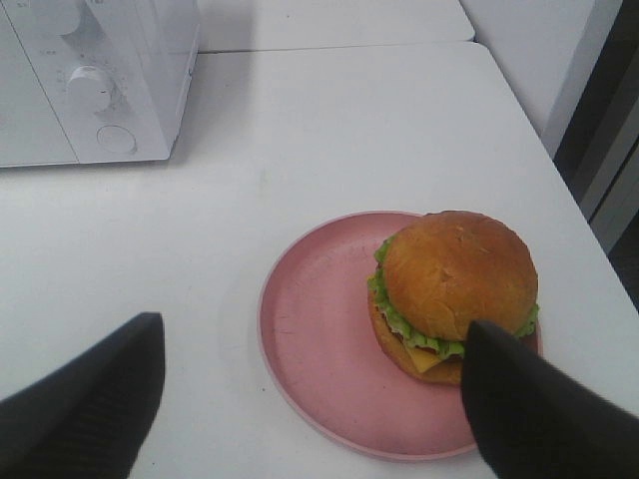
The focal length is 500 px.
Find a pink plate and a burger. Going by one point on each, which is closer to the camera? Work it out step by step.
Pink plate: at (331, 371), depth: about 37.0 cm
Burger: at (455, 268), depth: about 31.2 cm
Comparison: 31.2 < 37.0
Closer to the camera: burger
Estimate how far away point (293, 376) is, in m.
0.37
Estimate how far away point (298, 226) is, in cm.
47.5
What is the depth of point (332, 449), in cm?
33.9
